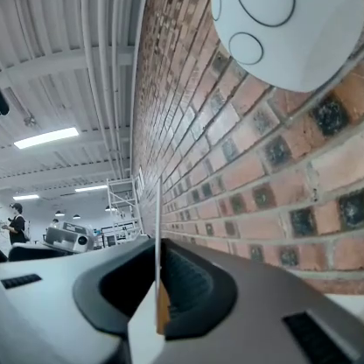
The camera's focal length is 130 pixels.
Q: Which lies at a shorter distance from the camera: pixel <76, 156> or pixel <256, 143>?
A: Pixel <256, 143>
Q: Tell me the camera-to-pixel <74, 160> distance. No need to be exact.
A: 10 ft
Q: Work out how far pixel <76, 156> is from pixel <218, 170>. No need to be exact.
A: 13 ft
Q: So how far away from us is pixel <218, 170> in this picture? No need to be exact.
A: 1 ft
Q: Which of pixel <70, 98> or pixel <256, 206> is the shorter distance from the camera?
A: Pixel <256, 206>
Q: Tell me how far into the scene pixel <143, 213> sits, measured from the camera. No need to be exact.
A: 7 ft
